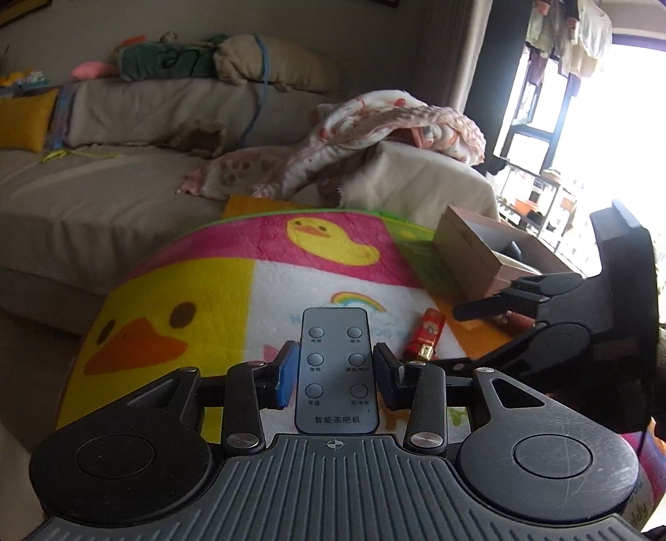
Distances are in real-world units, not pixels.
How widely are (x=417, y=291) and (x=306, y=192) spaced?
299 mm

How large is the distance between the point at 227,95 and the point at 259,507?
3.772 ft

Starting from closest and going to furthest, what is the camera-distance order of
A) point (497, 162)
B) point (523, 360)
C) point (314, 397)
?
point (314, 397) < point (523, 360) < point (497, 162)

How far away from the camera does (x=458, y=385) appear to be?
0.287ft

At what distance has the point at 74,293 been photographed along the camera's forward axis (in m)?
0.52

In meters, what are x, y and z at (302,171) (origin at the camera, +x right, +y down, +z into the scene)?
(-0.057, -0.186, 0.540)

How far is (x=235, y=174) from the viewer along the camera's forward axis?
676 mm

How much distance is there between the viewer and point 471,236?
373 millimetres

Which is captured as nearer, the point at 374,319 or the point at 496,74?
the point at 374,319

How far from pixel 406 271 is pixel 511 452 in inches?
13.10

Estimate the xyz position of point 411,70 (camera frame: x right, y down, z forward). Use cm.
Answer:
(30.4, -80.2, 100.9)

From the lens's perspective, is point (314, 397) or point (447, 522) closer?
point (447, 522)

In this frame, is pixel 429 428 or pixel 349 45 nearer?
pixel 429 428

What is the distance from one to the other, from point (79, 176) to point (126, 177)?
0.15 metres

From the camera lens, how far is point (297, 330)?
0.23 meters

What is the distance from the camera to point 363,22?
969 millimetres

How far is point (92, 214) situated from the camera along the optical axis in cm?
48.2

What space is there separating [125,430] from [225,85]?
113.6 centimetres

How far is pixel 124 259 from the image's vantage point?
0.51 m

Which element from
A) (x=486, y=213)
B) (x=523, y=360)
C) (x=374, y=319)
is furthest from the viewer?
(x=486, y=213)

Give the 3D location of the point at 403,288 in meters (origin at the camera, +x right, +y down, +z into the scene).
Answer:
(0.077, 0.015, 0.340)

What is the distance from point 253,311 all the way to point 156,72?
1070 millimetres

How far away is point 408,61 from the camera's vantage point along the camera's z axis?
1019mm
